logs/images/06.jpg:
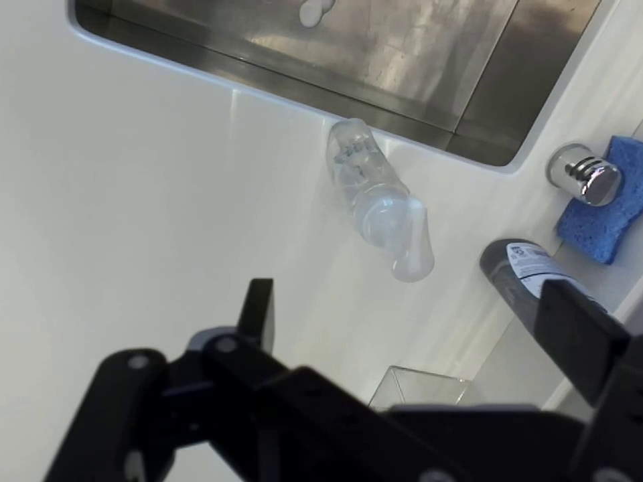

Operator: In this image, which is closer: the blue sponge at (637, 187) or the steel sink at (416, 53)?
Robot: The blue sponge
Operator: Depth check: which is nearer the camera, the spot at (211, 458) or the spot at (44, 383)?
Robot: The spot at (44, 383)
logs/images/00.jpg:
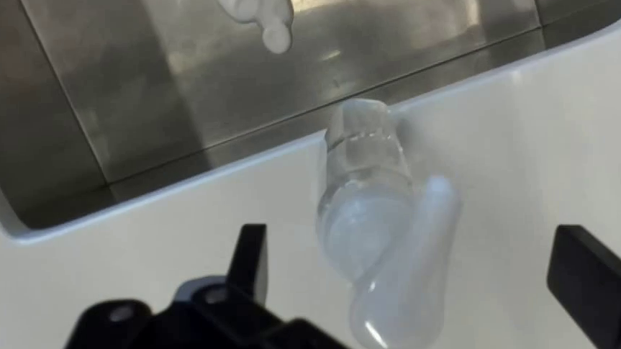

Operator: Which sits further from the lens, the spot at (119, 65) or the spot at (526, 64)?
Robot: The spot at (119, 65)
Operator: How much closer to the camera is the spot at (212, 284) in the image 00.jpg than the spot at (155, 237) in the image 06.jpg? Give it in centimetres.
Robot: 34.4 cm
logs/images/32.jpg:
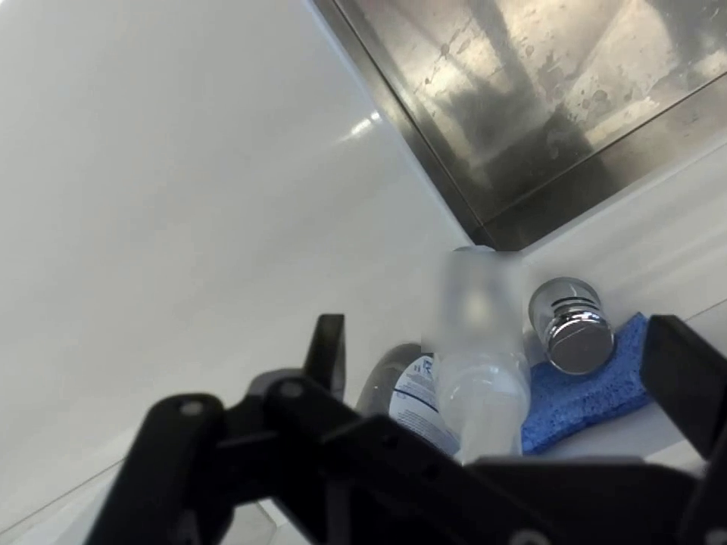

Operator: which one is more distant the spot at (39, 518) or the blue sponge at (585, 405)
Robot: The spot at (39, 518)
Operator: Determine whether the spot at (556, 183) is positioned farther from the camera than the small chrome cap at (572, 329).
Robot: Yes
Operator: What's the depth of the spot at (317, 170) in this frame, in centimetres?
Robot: 35.8 cm
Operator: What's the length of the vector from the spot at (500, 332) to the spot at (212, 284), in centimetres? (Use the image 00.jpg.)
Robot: 28.7 cm
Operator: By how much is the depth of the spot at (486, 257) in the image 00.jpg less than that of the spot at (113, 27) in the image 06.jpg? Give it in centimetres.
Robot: 18.1 cm
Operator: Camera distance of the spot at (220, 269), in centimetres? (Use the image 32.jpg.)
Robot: 39.1 cm
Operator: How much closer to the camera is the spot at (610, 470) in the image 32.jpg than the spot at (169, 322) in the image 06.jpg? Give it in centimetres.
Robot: 41.8 cm
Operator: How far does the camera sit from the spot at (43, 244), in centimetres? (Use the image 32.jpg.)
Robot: 41.0 cm
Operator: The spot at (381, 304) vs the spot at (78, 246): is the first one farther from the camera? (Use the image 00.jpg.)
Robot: No
